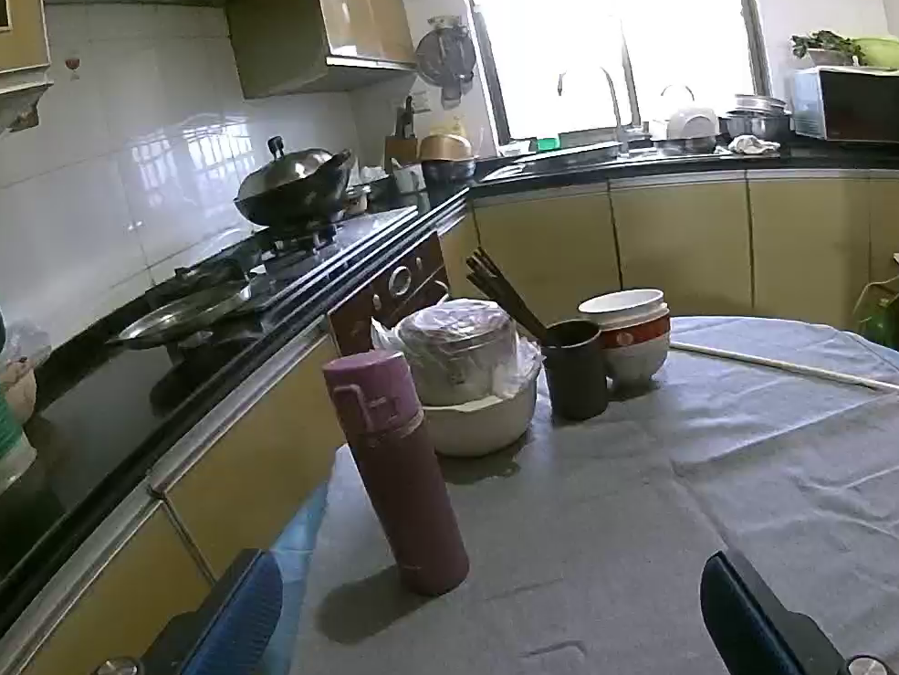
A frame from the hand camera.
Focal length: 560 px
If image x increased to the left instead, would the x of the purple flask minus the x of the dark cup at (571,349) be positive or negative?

positive

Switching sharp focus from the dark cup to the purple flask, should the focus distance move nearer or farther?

nearer

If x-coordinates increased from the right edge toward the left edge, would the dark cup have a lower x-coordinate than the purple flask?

yes

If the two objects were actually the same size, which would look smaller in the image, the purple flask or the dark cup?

the dark cup

